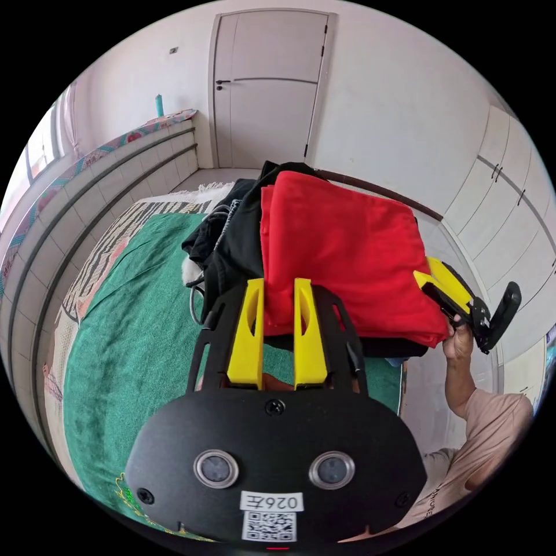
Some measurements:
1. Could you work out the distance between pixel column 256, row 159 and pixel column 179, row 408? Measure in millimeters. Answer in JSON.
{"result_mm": 2612}
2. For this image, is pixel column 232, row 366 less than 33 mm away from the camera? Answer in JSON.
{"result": false}
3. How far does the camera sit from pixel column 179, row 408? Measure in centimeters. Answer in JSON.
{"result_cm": 4.2}
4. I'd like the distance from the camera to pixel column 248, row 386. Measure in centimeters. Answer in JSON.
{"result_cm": 6.1}
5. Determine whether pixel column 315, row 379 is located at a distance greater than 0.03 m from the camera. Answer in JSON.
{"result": true}
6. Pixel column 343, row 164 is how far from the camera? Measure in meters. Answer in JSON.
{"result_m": 1.786}
